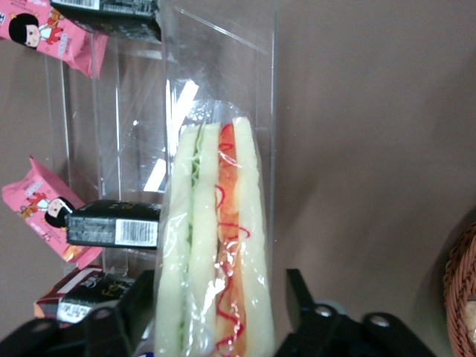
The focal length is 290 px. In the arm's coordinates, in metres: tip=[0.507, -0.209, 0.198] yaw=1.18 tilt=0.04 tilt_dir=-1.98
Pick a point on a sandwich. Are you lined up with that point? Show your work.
Sandwich: at (213, 312)
Going straight down, the gripper lands at: (223, 277)
Gap right in the picture ≈ 0.000 m
Gap up in the picture ≈ 0.001 m
Picture right, in the arm's axes = (cos(yaw), sin(yaw)) = (cos(1.18), sin(1.18)) = (0.381, 0.925)
Picture up, in the arm's axes = (-sin(yaw), cos(yaw)) = (-0.925, 0.381)
Move = gap right × picture right + gap up × picture up = 0.000 × (0.381, 0.925) + 0.001 × (-0.925, 0.381) = (-0.001, 0.000) m
Target = tip + move = (0.507, -0.209) + (-0.001, 0.000) = (0.506, -0.209) m
Distance to move = √((-0.001)² + 0.000²) = 0.001 m
Lined up (within 0.02 m)? 0.001 < 0.02, so yes
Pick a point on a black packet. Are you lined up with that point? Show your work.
Black packet: at (109, 223)
Going straight down, the gripper lands at: (223, 277)
Gap right in the picture ≈ -0.093 m
Gap up in the picture ≈ 0.013 m
Picture right, in the arm's axes = (cos(yaw), sin(yaw)) = (cos(1.18), sin(1.18)) = (0.381, 0.925)
Picture up, in the arm's axes = (-sin(yaw), cos(yaw)) = (-0.925, 0.381)
Move = gap right × picture right + gap up × picture up = -0.093 × (0.381, 0.925) + 0.013 × (-0.925, 0.381) = (-0.047, -0.081) m
Target = tip + move = (0.507, -0.209) + (-0.047, -0.081) = (0.460, -0.290) m
Distance to move = √((-0.047)² + (-0.081)²) = 0.094 m
Lined up (within 0.02 m)? 0.094 ≥ 0.02, so no
